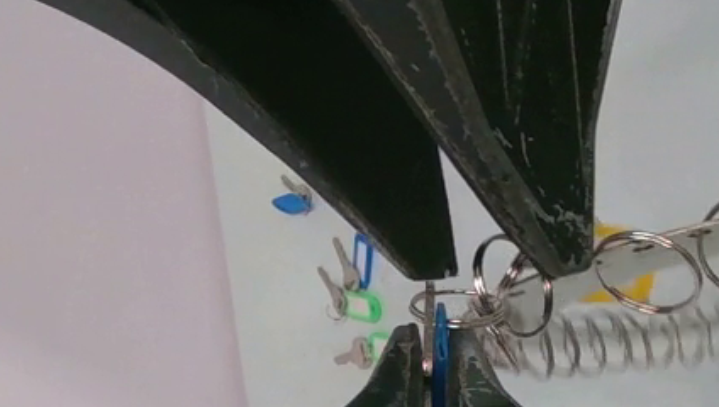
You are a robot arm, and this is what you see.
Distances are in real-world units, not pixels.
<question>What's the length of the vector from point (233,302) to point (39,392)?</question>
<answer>That's roughly 19cm.</answer>
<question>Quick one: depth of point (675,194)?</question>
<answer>That's 35cm.</answer>
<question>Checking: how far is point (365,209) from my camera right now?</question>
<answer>Approximately 16cm.</answer>
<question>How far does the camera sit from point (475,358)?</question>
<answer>Around 12cm.</answer>
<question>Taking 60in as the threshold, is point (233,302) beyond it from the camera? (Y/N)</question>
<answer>N</answer>
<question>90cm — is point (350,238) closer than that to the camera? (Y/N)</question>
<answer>Y</answer>
